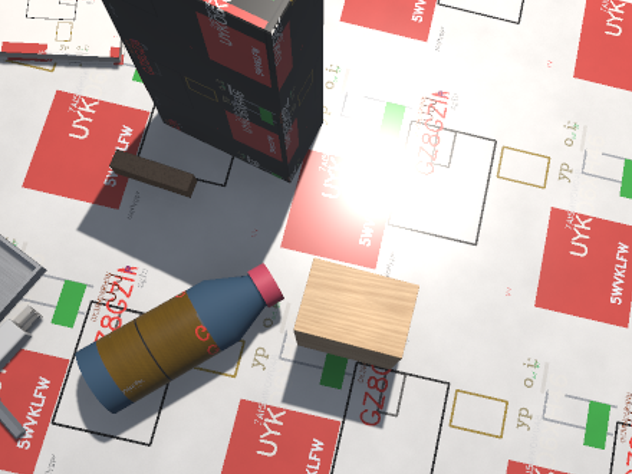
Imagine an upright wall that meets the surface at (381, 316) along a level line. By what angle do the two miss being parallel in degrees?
90°

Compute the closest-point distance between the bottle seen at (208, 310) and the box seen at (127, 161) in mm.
74 millimeters

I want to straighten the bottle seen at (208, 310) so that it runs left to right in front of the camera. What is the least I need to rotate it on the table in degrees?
31°

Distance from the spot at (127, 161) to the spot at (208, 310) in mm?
143 millimeters

